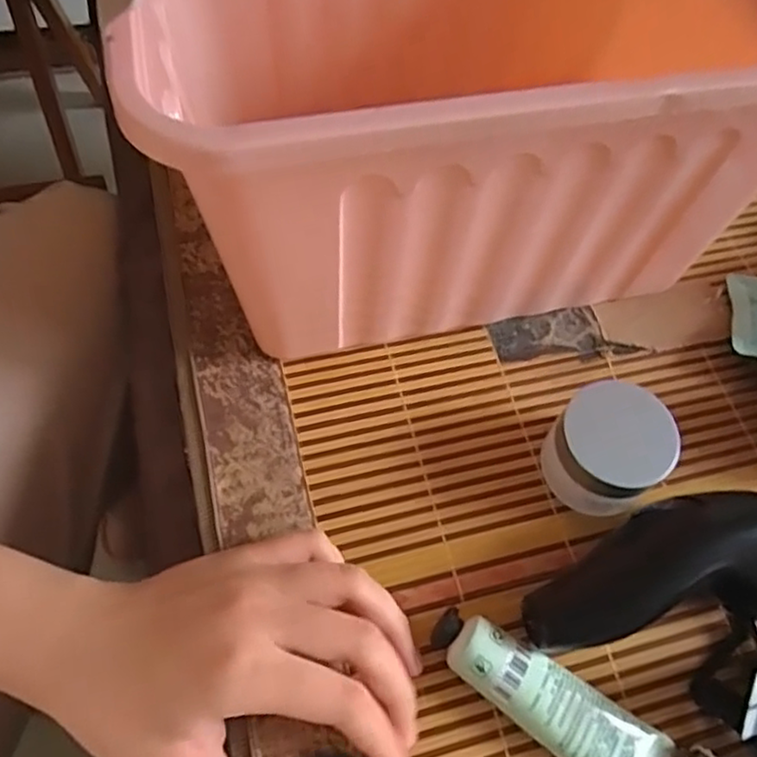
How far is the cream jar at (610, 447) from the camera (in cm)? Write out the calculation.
Edge pixels: (540, 450), (681, 449)
Physical span ~ 6.8 cm
Span in the image = sqrt((681 - 540)**2 + (450 - 449)**2) = 141 px
Focal length ~ 680 px
Depth = focal length * physical span / span in the image = 680 * 6.8 / 141 = 32.8 cm
